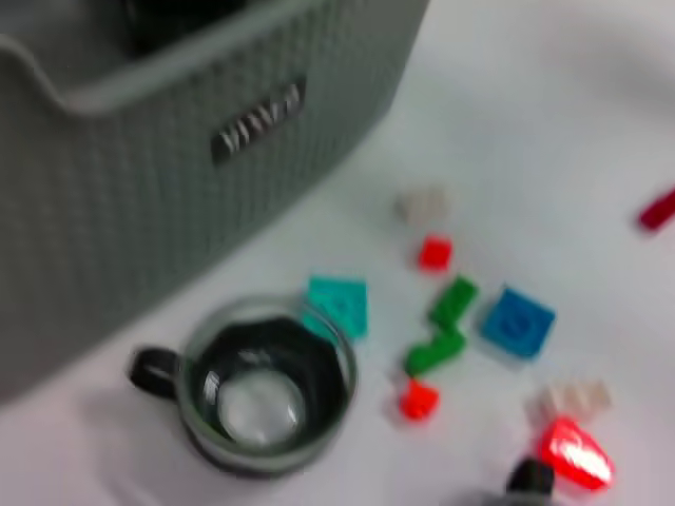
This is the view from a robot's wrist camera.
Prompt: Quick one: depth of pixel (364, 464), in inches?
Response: 11.8

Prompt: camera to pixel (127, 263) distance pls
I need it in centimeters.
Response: 27.0

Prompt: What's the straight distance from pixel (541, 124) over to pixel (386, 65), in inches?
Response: 6.0

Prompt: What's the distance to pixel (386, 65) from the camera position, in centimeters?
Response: 35.8

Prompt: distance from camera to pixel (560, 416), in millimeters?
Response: 318

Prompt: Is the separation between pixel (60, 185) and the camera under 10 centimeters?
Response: no

